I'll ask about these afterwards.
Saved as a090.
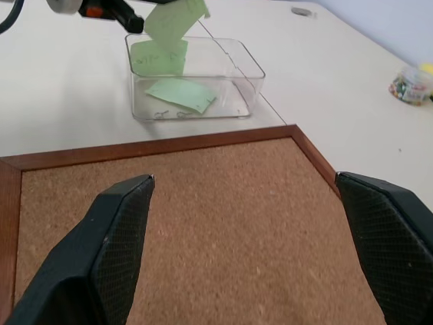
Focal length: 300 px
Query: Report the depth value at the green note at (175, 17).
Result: 283 millimetres
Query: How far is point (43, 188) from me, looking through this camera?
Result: 231 millimetres
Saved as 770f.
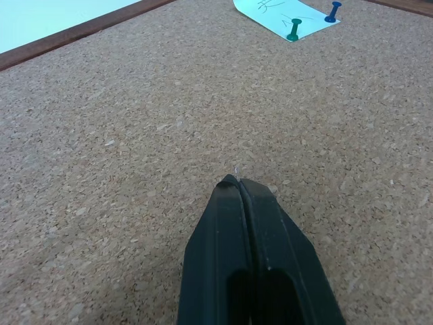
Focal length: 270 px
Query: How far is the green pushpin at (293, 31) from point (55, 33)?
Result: 170 millimetres
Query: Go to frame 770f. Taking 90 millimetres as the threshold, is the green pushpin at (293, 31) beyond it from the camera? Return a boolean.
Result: True
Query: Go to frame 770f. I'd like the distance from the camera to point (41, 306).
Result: 82 millimetres
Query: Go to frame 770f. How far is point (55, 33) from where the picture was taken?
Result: 192 millimetres
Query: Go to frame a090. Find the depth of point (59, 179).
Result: 239 millimetres
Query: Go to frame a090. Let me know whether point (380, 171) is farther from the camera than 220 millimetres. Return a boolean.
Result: True
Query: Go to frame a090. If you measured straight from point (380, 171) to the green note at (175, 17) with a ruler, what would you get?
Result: 272 millimetres
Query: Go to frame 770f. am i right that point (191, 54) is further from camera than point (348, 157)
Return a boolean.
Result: True
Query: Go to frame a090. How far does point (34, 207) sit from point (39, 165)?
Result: 42 millimetres
